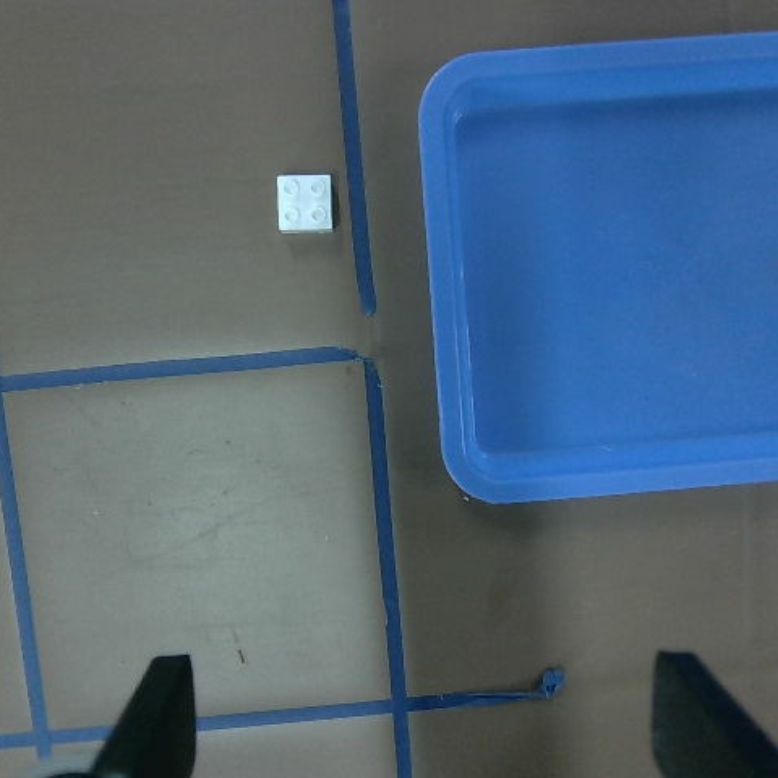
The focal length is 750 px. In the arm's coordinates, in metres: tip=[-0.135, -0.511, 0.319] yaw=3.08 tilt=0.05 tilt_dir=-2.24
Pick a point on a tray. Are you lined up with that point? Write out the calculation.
Tray: at (654, 218)
Where the gripper would land: (376, 446)
Offset right in the image ~ 0.177 m
Offset up in the image ~ 0.142 m
Image right, in the arm's axes = (cos(yaw), sin(yaw)) = (cos(3.08), sin(3.08)) = (-0.998, 0.062)
Image up, in the arm's axes = (-sin(yaw), cos(yaw)) = (-0.062, -0.998)
Move = offset right * image right + offset up * image up = 0.177 * (-0.998, 0.062) + 0.142 * (-0.062, -0.998) = (-0.185, -0.131) m
Target = tip + move = (-0.135, -0.511) + (-0.185, -0.131) = (-0.320, -0.642) m
Distance to move = sqrt((-0.185)**2 + (-0.131)**2) = 0.227 m
Lined up (within 0.02 m)? 0.227 >= 0.02, so no
